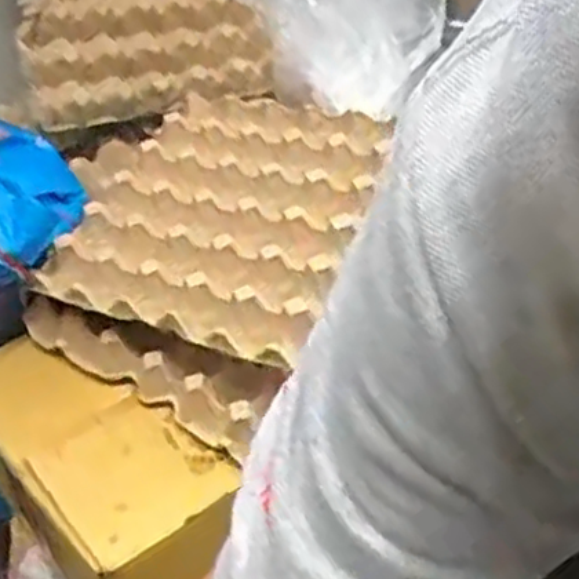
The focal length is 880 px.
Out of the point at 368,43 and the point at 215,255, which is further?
the point at 368,43

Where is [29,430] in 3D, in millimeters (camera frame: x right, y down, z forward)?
(-221, 120, 751)

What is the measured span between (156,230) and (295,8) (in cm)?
27.8

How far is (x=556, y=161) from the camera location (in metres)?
0.188

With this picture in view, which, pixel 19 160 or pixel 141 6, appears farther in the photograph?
pixel 141 6

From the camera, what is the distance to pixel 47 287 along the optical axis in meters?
0.769

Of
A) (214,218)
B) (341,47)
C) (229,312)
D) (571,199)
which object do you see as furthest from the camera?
(341,47)

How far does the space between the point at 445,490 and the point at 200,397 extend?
529 mm

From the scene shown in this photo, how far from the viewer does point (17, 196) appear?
0.790 meters

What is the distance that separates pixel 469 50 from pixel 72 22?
0.803 metres

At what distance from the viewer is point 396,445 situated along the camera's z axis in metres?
0.236

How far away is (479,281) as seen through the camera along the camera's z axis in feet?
0.665

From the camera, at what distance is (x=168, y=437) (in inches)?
30.01

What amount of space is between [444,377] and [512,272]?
0.110 feet

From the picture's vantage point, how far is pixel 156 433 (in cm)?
76.4

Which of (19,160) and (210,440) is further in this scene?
(19,160)

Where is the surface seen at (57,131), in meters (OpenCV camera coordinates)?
(-0.252, -0.171, 0.946)

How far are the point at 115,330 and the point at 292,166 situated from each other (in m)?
0.229

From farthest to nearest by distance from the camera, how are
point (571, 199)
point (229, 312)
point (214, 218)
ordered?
point (214, 218)
point (229, 312)
point (571, 199)

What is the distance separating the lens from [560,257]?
188mm

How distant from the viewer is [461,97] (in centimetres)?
21.8

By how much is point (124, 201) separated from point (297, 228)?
0.181 m

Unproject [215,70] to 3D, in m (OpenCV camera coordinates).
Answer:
(-0.085, -0.251, 1.002)
